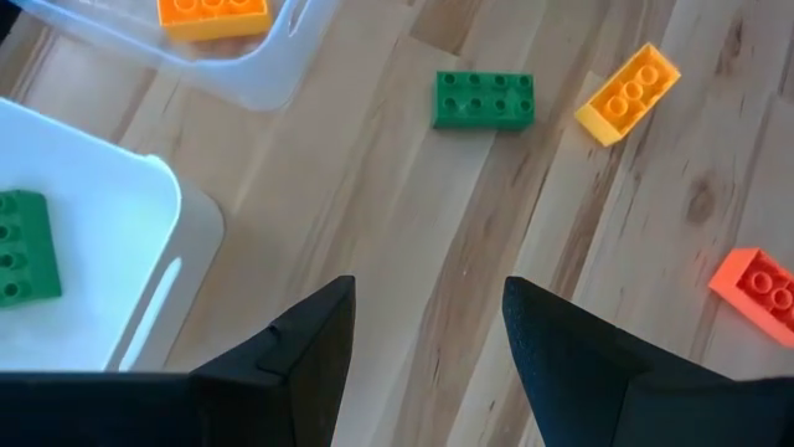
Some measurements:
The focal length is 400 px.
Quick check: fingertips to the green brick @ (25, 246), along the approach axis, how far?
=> Approximately 11.2 centimeters.
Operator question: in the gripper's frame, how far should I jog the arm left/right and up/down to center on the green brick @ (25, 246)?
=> It's 22.4 centimeters left and 3.2 centimeters down.
